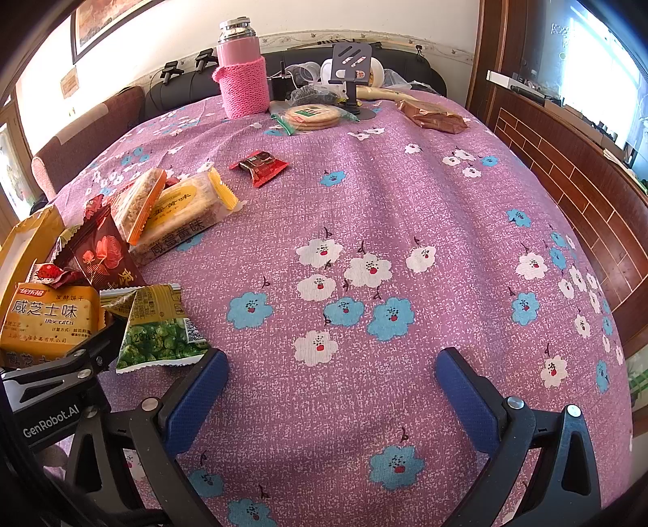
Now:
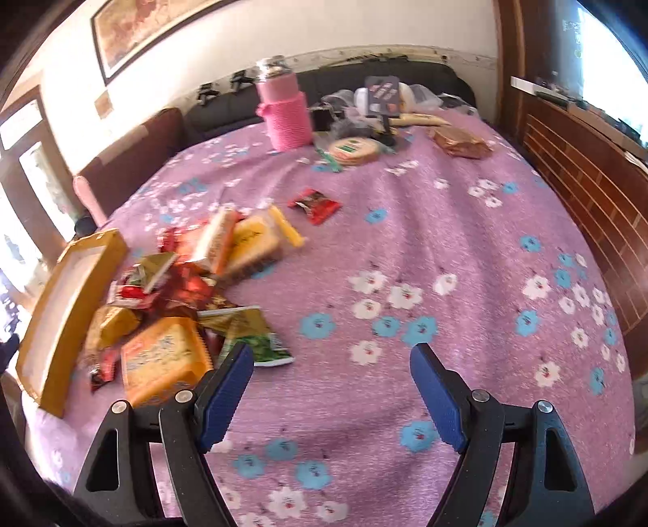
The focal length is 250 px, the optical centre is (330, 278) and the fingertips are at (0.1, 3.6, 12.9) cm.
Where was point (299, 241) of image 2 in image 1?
[236, 204]
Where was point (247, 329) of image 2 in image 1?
[151, 312]
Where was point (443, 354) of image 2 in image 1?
[424, 351]
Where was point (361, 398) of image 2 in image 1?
[310, 415]
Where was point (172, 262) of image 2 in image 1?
[92, 233]
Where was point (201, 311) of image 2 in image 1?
[104, 290]
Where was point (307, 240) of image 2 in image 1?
[246, 203]
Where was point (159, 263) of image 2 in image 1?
[78, 235]
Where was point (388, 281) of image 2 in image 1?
[346, 252]
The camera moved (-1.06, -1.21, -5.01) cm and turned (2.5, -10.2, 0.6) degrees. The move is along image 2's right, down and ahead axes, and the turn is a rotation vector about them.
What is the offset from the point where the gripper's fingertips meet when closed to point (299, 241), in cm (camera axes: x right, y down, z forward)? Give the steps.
Same point in image 1: (236, 204)
Lens distortion: too large to triangulate
Depth by eye ≈ 22.7 cm
Right of the camera ≈ -2.9 cm
Down from the camera ≈ -3.5 cm
Offset = (right, down, depth) − fingertips = (-2.9, -3.5, 22.7) − (0.1, 3.6, 12.9) = (-3.0, -7.1, 9.8) cm
Would the fingertips close on that exact spot? no
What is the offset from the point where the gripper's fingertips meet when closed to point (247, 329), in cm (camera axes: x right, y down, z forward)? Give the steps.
Same point in image 1: (151, 312)
Lens distortion: too large to triangulate
Depth by eye ≈ 15.9 cm
Right of the camera ≈ -5.6 cm
Down from the camera ≈ 3.4 cm
Offset = (right, down, depth) − fingertips = (-5.6, 3.4, 15.9) − (0.1, 3.6, 12.9) = (-5.7, -0.2, 3.0) cm
Would the fingertips close on that exact spot? no
